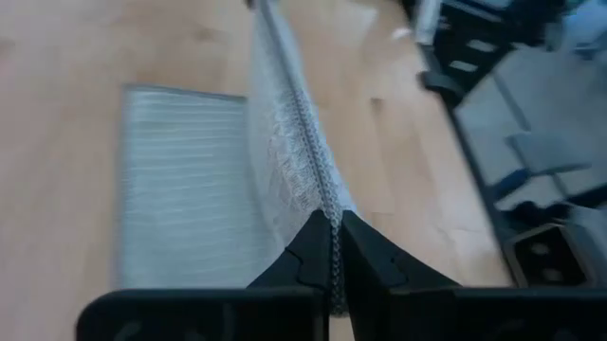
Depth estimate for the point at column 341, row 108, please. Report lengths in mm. Roughly 273 mm from the viewpoint.
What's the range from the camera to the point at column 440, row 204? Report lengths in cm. 24.7 cm.
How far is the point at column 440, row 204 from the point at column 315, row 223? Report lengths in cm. Around 18.7 cm, point to point.
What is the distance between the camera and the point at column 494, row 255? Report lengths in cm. Close to 23.5 cm.
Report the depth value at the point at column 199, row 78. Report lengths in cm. It's roughly 24.0 cm from the lens.
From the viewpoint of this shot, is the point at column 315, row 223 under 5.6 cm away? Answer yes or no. No.
